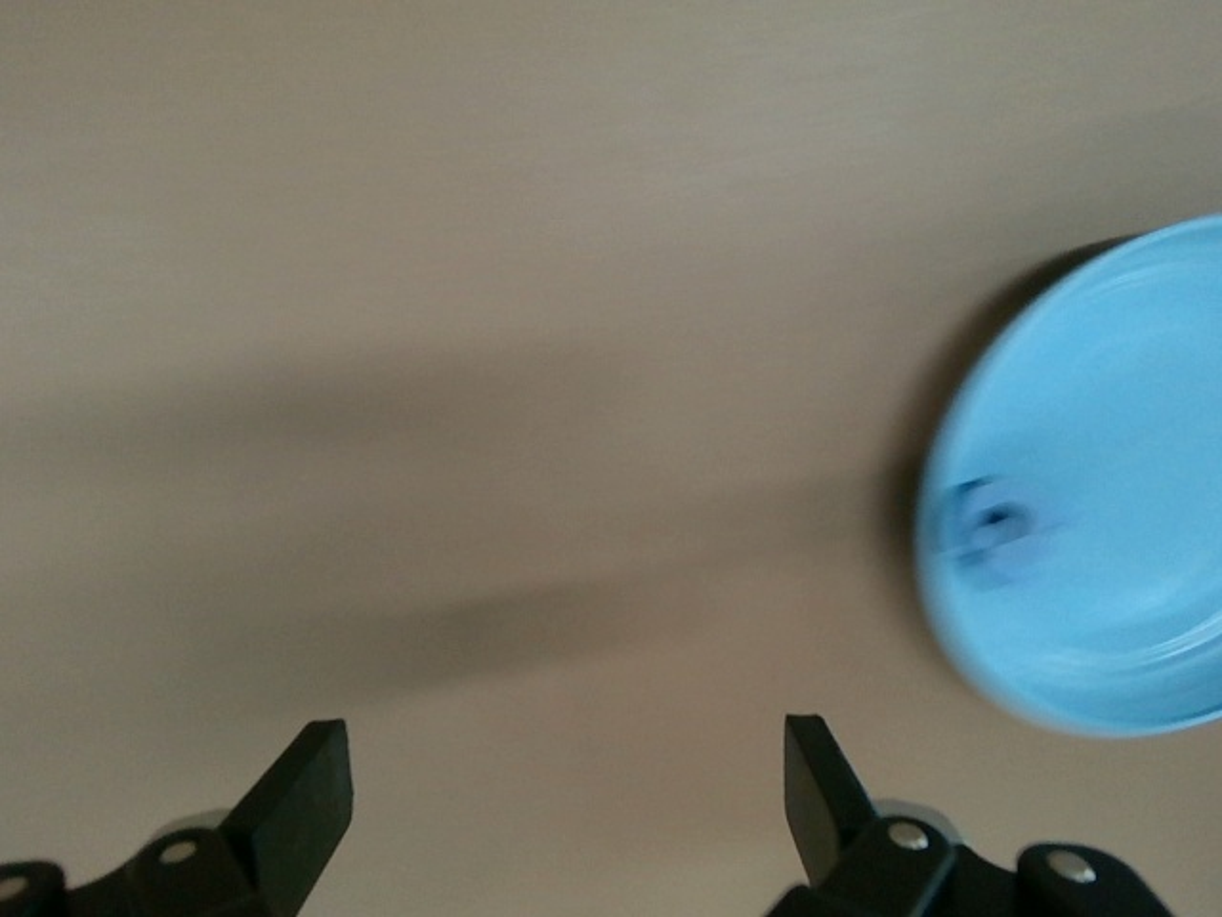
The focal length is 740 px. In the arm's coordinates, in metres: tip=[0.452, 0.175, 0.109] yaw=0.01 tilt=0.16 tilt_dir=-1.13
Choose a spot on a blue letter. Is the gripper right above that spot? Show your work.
Blue letter: pixel (995, 524)
Spot straight below the gripper: (562, 548)
Error right in the image: about 0.159 m
Error up in the image: about 0.005 m
Image right, in the arm's axes = (cos(yaw), sin(yaw)) = (cos(0.01), sin(0.01)) = (1.000, 0.010)
Image up, in the arm's axes = (-sin(yaw), cos(yaw)) = (-0.010, 1.000)
Move = error right * image right + error up * image up = 0.159 * (1.000, 0.010) + 0.005 * (-0.010, 1.000) = (0.159, 0.007) m
New position = tip + move = (0.452, 0.175) + (0.159, 0.007) = (0.611, 0.182) m
Distance to move = sqrt(0.159^2 + 0.007^2) = 0.159 m
Lined up (within 0.02 m)? 0.159 >= 0.02, so no
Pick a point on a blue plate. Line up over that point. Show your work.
Blue plate: pixel (1108, 440)
Spot straight below the gripper: (562, 548)
Error right in the image: about 0.203 m
Error up in the image: about 0.035 m
Image right, in the arm's axes = (cos(yaw), sin(yaw)) = (cos(0.01), sin(0.01)) = (1.000, 0.010)
Image up, in the arm's axes = (-sin(yaw), cos(yaw)) = (-0.010, 1.000)
Move = error right * image right + error up * image up = 0.203 * (1.000, 0.010) + 0.035 * (-0.010, 1.000) = (0.203, 0.037) m
New position = tip + move = (0.452, 0.175) + (0.203, 0.037) = (0.655, 0.212) m
Distance to move = sqrt(0.203^2 + 0.037^2) = 0.206 m
Already lined up (within 0.02 m)? 0.206 >= 0.02, so no
